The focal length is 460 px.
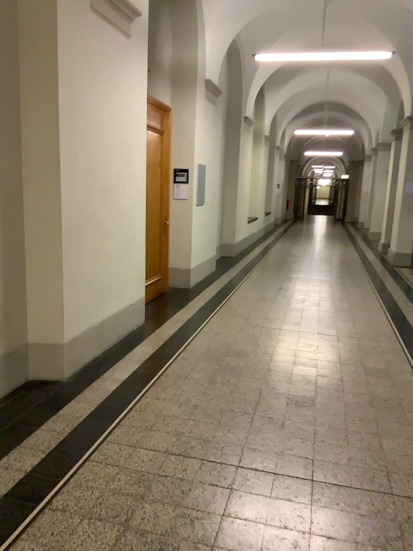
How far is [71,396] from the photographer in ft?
10.8

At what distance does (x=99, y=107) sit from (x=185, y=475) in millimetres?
2891

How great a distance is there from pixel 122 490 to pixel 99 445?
432 millimetres

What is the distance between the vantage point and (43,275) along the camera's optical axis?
3369mm

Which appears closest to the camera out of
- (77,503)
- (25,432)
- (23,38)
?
(77,503)

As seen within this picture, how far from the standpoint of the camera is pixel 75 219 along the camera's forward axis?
356 centimetres

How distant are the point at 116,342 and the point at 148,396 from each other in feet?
3.93

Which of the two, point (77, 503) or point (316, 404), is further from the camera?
point (316, 404)

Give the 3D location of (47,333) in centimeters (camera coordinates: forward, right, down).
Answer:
(345, -119, 48)

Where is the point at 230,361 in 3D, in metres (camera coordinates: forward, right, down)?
(4.05, 0.22, 0.81)

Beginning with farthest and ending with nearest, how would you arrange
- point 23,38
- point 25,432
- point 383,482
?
point 23,38 → point 25,432 → point 383,482

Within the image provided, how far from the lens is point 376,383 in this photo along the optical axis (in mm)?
3688

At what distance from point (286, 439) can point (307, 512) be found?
2.12 ft

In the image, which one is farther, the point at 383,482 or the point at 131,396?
the point at 131,396

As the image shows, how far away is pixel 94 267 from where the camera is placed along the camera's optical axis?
3928 mm

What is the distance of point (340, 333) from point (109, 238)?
2588mm

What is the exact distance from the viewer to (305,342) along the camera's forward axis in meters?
4.59

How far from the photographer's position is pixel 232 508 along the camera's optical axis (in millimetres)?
2199

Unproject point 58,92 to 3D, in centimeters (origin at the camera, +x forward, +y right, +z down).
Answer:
(323, -104, -125)

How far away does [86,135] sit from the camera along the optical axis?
361 cm

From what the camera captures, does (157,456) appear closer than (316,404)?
Yes

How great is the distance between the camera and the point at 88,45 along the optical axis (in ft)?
11.6

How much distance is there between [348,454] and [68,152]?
2777 mm
